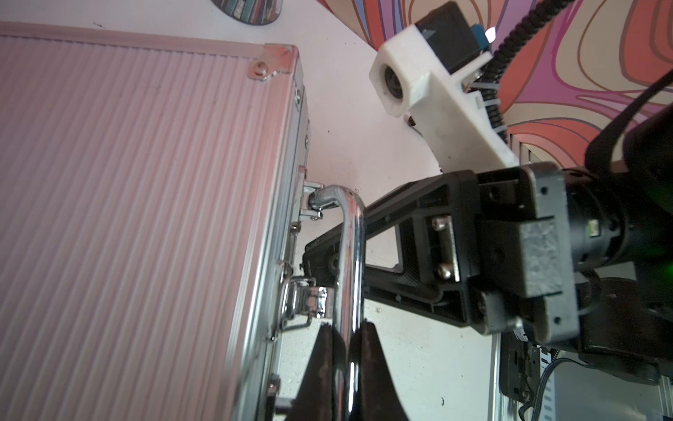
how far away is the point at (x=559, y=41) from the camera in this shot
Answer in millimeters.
325 mm.
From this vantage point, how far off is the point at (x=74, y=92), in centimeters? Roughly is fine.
9 cm.
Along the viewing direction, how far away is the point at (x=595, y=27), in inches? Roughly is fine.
12 in.
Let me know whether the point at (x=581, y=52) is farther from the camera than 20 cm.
Yes.
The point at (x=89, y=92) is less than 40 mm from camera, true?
No.
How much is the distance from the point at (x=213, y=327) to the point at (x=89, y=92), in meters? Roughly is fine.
0.10 m.
